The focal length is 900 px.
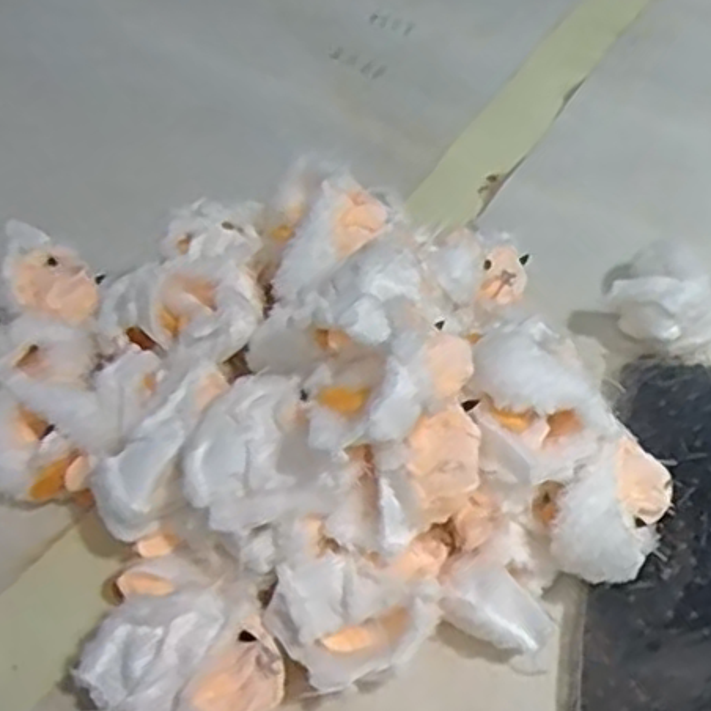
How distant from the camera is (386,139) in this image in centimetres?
53.6

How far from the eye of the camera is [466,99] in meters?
0.561

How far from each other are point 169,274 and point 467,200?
20.5 centimetres

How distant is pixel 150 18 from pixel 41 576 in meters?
0.377

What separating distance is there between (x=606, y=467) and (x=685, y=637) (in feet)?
0.215

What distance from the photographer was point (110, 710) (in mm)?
316

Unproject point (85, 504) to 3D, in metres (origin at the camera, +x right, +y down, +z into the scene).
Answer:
(-0.110, 0.060, 0.391)

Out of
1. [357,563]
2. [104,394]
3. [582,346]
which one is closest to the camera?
[357,563]

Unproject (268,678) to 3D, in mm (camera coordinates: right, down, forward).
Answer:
(-28, 108, 319)

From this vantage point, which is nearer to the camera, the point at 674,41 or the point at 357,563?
the point at 357,563

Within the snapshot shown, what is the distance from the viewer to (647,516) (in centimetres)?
33.9

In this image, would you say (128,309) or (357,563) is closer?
(357,563)

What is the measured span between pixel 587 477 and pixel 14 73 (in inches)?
17.63

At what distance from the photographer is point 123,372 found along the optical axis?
0.381 meters

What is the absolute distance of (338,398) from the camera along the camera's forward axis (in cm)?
31.8

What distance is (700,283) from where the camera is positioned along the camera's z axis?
0.419 meters

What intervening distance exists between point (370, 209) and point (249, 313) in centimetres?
6.9

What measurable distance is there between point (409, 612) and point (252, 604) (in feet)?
0.182

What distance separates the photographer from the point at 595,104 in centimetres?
55.3

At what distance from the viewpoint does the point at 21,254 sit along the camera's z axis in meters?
0.432

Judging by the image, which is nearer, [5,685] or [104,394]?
[5,685]

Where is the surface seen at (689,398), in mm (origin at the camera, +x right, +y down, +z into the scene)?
(148, 19, 389)

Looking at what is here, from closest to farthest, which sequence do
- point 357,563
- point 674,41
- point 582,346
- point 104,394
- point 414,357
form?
point 414,357 → point 357,563 → point 104,394 → point 582,346 → point 674,41
